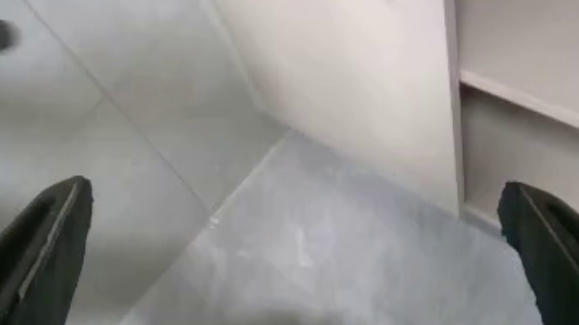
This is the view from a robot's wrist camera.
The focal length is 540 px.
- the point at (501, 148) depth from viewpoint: 83.0 cm.
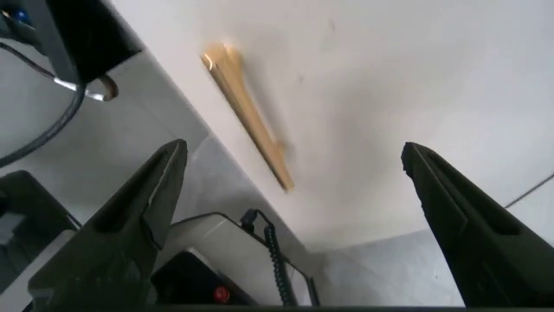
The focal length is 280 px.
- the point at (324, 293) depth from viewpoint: 71.3 cm.
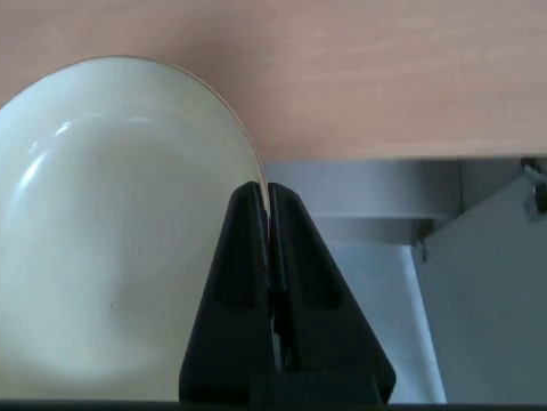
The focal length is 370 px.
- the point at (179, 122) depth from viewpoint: 15.4 cm.
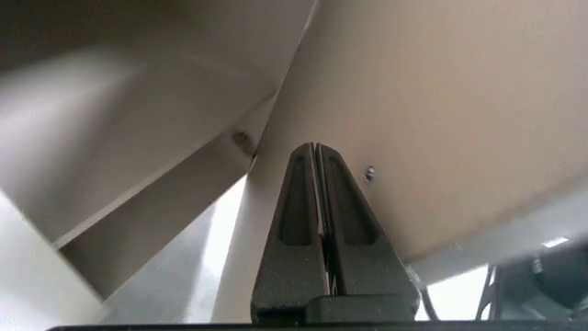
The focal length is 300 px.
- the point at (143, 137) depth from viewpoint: 38.5 cm.
